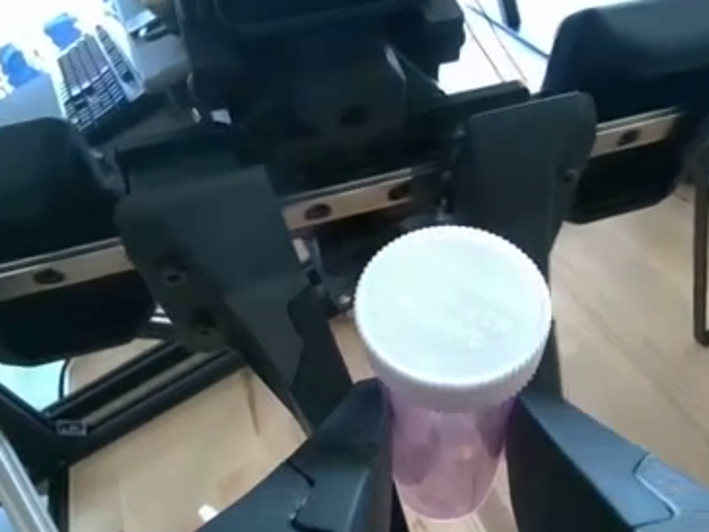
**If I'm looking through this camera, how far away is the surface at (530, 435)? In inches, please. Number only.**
3.4

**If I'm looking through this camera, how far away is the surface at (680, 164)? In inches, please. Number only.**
6.1

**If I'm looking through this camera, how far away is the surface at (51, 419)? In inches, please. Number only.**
22.7

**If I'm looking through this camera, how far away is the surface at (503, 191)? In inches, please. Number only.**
5.3

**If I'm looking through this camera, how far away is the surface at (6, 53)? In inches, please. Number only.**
127.2

